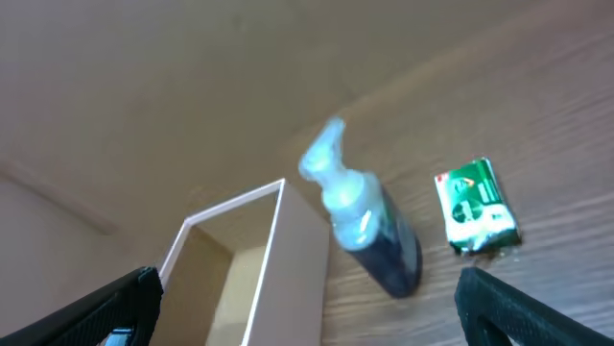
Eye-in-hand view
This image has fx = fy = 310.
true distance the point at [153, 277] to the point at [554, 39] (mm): 540
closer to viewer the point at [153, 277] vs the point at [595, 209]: point at [153, 277]
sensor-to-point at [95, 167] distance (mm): 815
